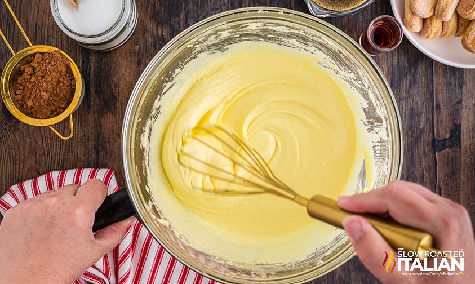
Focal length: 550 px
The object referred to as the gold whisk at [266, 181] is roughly 250mm long.
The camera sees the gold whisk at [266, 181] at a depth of 485mm.
